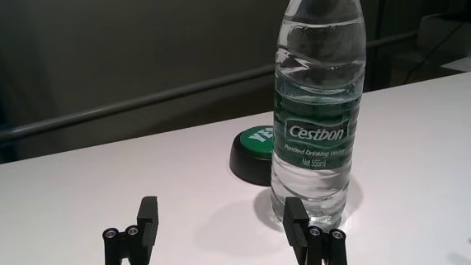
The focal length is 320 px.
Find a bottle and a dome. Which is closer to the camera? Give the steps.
Bottle: pixel (319, 77), depth ≈ 21.6 cm
Dome: pixel (254, 154), depth ≈ 33.2 cm
Comparison: 21.6 < 33.2
Answer: bottle
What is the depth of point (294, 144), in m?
0.24
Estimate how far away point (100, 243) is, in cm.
27.6
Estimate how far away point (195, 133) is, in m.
0.46
